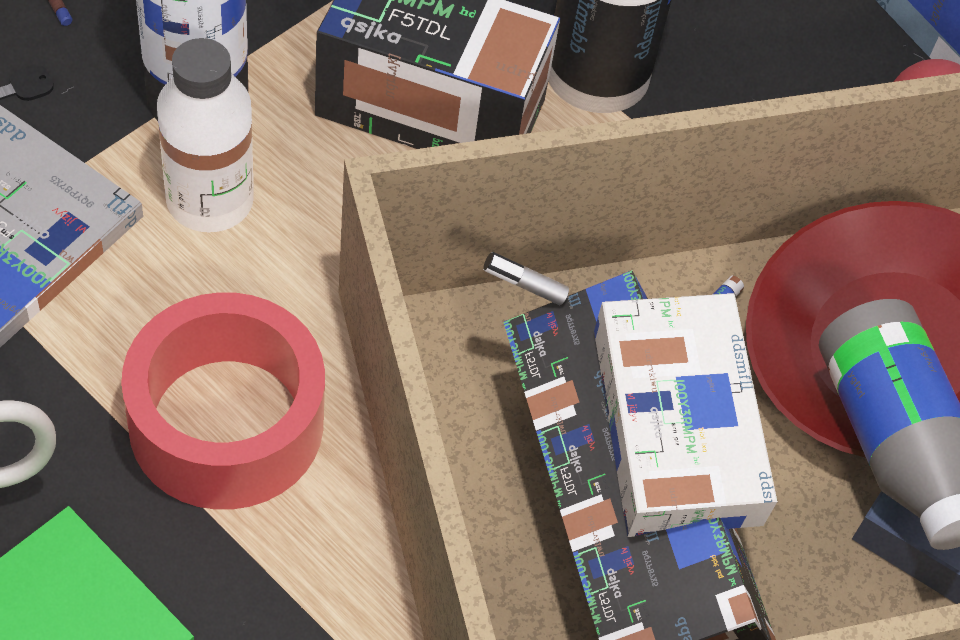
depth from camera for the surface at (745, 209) I'd say 0.991 m.
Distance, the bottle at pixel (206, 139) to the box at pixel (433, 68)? I'd say 0.136 m.
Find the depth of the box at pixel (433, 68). I'd estimate 0.977 m.
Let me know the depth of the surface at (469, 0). Approximately 1.006 m.
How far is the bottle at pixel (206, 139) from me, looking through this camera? Approximately 0.925 m.
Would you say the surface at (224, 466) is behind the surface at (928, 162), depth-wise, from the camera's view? nope
